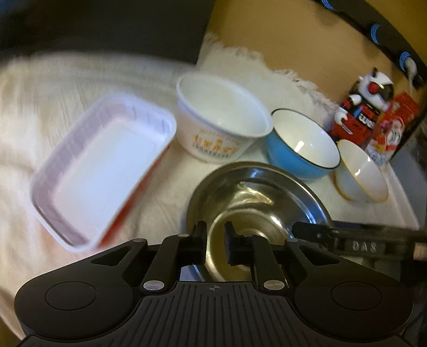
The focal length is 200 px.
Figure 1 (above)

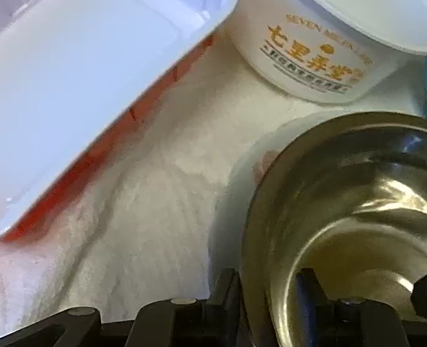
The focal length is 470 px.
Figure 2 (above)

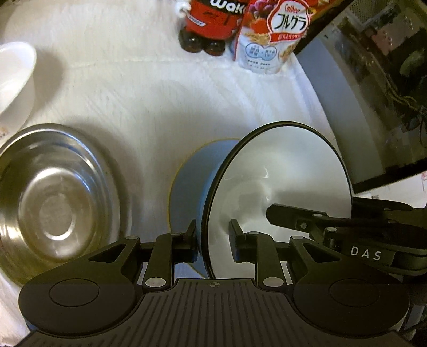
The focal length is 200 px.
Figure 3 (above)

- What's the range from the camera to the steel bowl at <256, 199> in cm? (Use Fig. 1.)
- 24.7 cm.
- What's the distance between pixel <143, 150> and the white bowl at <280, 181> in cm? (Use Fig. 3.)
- About 16.7 cm, straight-line.
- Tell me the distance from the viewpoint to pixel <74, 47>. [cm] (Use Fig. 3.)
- That's 21.6 cm.
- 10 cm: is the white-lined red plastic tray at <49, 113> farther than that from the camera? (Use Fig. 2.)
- yes
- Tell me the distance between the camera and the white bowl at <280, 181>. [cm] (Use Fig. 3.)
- The camera is 18.1 cm from the white bowl at <280, 181>.
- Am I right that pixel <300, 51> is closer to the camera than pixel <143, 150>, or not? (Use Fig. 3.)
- no
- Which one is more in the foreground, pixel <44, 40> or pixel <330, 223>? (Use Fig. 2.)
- Pixel <330, 223> is closer.
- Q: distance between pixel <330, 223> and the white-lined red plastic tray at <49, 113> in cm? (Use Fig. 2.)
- About 14.5 cm apart.
